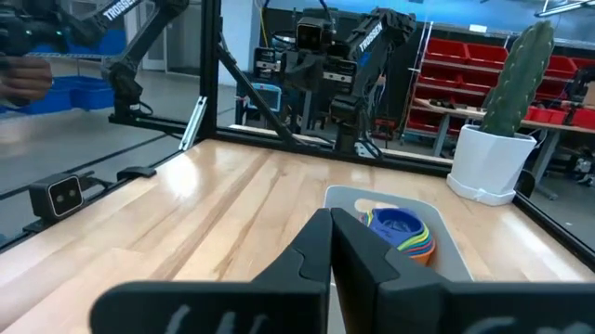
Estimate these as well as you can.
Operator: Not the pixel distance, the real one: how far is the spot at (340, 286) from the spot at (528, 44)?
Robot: roughly 66.2 cm
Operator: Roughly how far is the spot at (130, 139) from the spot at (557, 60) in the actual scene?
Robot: roughly 495.6 cm
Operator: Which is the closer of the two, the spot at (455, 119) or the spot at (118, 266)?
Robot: the spot at (118, 266)
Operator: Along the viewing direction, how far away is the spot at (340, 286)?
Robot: roughly 8.7 cm
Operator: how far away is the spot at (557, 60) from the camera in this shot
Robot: roughly 355.2 cm
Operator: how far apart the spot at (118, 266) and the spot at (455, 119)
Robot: roughly 383.2 cm
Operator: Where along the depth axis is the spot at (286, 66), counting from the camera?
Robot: roughly 46.8 cm
